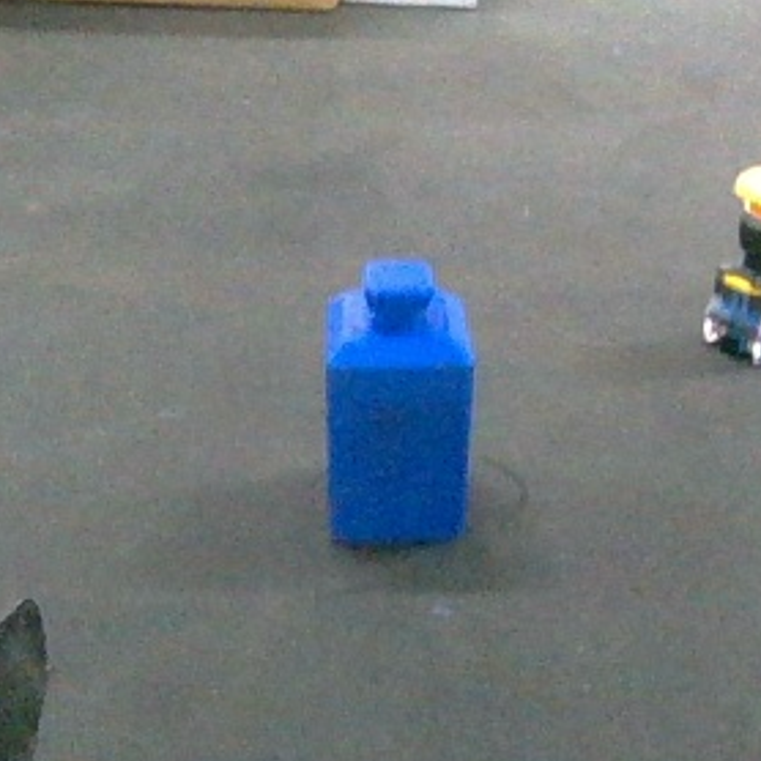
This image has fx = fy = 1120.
Input: Would you mind estimating how wide the blue bin at pixel 398,351 is, in cm? No need to be exact. Leave out the unit.
Output: 5
Input: How long is the blue bin at pixel 398,351 in reality, in cm? No need to be exact. Leave out the unit.
Output: 10
